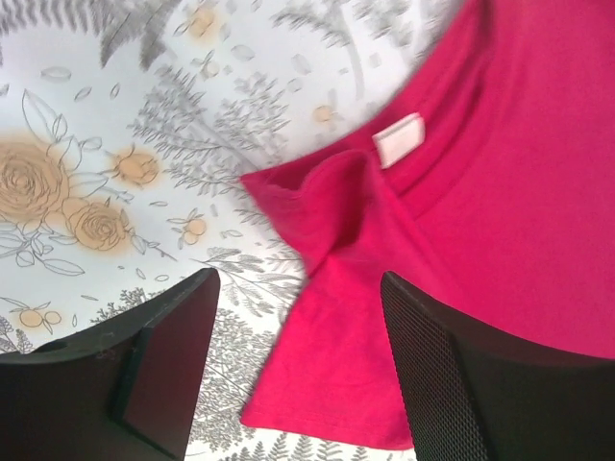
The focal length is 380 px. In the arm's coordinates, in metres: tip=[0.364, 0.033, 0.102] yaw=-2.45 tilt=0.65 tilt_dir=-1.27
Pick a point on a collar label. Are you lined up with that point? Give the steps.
Collar label: pixel (398, 140)
Where the gripper would land if lowered straight down: (259, 227)
Offset right in the picture ≈ 0.075 m
Offset up in the picture ≈ 0.051 m
Picture right, in the arm's axes = (cos(yaw), sin(yaw)) = (cos(-2.45), sin(-2.45)) = (-0.770, -0.638)
Picture up, in the arm's axes = (-sin(yaw), cos(yaw)) = (0.638, -0.770)
Move = offset right × picture right + offset up × picture up = 0.075 × (-0.770, -0.638) + 0.051 × (0.638, -0.770) = (-0.025, -0.087) m
New position = tip + move = (0.364, 0.033) + (-0.025, -0.087) = (0.339, -0.054) m
Distance to move = √((-0.025)² + (-0.087)²) = 0.091 m
Lined up (within 0.02 m)? 0.091 ≥ 0.02, so no
